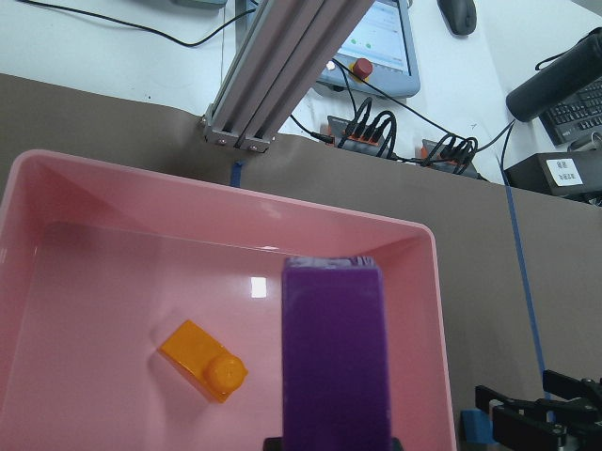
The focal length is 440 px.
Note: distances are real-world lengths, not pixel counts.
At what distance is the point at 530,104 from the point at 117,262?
819 mm

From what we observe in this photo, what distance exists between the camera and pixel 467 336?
50.5 centimetres

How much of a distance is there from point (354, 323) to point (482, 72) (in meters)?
0.900

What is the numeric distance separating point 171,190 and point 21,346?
15.8 centimetres

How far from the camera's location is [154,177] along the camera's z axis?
30.2 cm

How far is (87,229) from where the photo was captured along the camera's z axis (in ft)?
1.190

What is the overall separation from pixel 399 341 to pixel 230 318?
0.155 meters

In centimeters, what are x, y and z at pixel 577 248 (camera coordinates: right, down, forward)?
(41.0, 3.0, 64.9)

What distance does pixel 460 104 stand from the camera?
2.693 feet

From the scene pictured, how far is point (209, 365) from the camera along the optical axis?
1.091ft

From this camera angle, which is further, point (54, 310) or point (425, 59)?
point (425, 59)

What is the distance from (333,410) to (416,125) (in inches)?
27.03

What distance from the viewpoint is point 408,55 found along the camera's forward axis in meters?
0.748

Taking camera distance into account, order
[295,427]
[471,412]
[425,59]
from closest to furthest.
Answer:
[295,427], [471,412], [425,59]

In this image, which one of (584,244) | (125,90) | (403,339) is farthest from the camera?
(584,244)

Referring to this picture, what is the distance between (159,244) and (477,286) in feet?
1.238

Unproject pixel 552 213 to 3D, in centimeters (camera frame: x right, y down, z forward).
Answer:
(37.4, -2.1, 65.1)

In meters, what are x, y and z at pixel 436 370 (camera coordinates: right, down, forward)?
(0.110, 0.116, 0.354)

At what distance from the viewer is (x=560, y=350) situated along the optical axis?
1.846 feet

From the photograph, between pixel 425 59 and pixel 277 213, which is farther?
pixel 425 59

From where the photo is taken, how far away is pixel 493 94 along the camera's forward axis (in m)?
0.877

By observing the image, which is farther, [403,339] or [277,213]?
[403,339]

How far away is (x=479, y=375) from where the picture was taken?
0.493 metres
